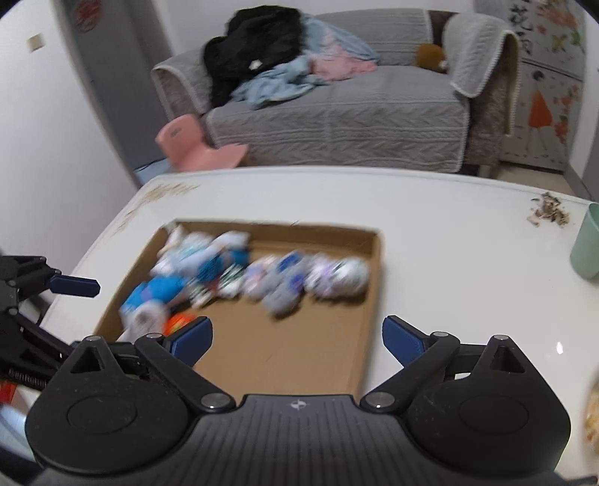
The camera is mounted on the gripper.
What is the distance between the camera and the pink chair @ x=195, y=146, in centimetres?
around 103.7 centimetres
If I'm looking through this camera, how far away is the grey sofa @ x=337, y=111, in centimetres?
around 89.1 centimetres
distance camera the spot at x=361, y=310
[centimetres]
around 27.1 centimetres
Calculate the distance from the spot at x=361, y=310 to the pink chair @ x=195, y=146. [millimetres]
around 1043 millimetres
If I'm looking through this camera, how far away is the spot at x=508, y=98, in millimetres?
around 646 millimetres
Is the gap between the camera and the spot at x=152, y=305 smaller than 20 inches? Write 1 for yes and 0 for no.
1
